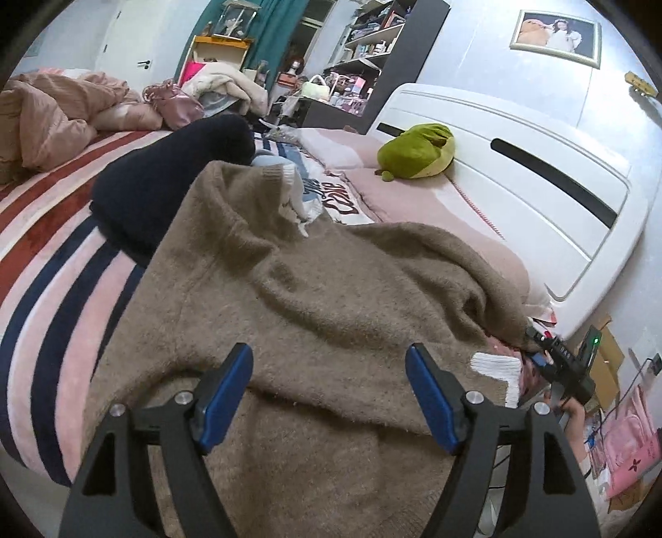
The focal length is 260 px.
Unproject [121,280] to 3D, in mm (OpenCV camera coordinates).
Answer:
(-224, 1, 205)

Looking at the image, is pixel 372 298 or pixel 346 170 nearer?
pixel 372 298

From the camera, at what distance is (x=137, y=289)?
0.595ft

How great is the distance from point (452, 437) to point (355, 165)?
93.4 centimetres

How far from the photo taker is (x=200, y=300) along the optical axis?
217mm

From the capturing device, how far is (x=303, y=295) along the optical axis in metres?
0.231

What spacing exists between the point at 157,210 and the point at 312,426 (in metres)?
0.280

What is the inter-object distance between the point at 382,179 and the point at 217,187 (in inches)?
23.65

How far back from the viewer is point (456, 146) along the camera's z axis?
832mm

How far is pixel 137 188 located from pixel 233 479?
32.5 centimetres

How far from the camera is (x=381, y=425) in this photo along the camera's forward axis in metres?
0.177

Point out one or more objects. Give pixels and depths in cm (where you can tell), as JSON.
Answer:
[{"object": "fuzzy brown sweater", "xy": [315, 298]}, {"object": "striped blanket", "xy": [54, 257]}, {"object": "green plush toy", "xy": [414, 151], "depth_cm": 68.4}, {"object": "dark navy garment", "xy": [166, 182], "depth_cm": 24.6}, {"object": "white headboard", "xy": [538, 174]}]

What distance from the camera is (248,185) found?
0.939ft

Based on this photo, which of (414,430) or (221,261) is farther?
(221,261)

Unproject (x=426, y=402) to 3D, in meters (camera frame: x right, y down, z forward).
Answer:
(0.038, 0.048, 0.086)

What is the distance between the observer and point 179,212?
0.233m

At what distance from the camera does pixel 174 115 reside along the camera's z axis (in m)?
0.705
